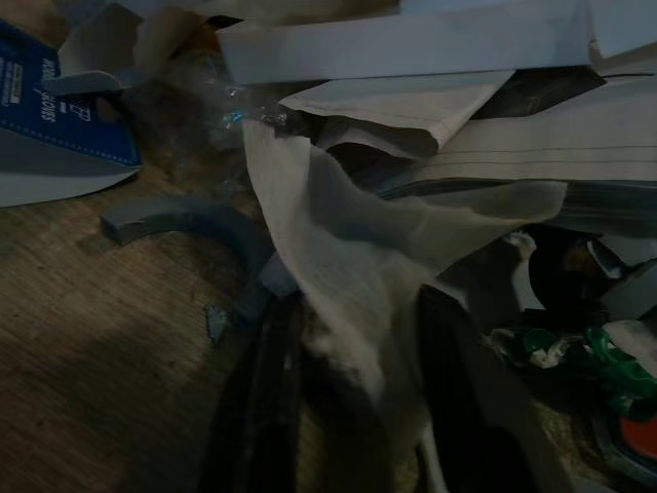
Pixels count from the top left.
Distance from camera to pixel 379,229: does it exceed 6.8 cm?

Yep.

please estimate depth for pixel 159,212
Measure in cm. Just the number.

12.5

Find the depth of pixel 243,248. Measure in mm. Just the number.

115

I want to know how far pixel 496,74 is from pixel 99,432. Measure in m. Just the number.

0.128

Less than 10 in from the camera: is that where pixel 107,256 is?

Yep.

